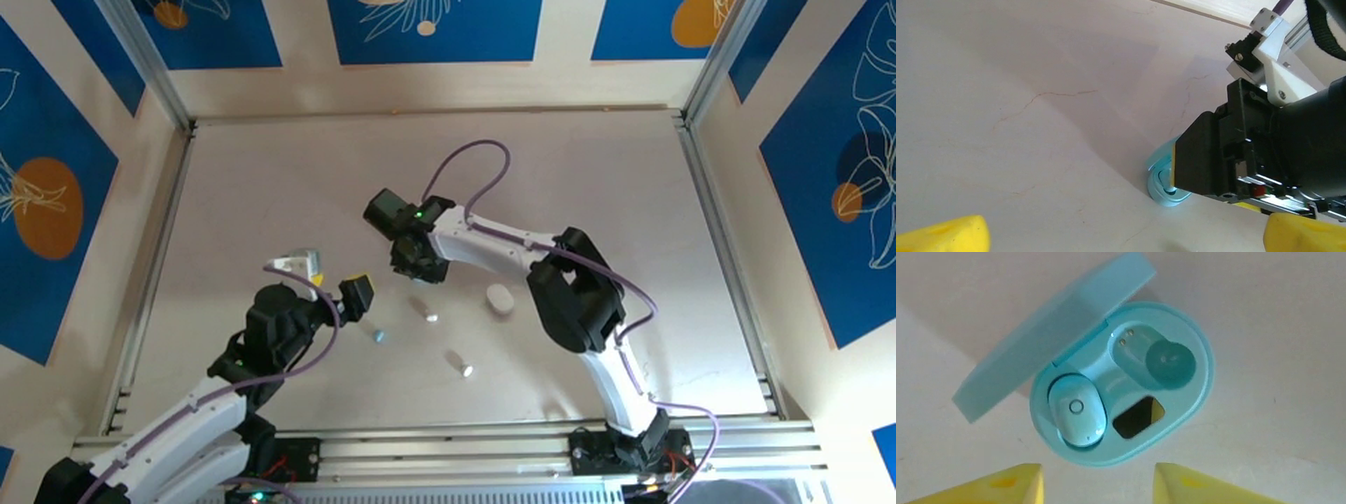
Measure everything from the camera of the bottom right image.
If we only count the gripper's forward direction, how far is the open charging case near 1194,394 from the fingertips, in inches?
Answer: roughly 0.8 inches
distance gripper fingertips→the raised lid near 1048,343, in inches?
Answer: roughly 1.7 inches
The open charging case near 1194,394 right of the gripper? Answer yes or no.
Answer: yes
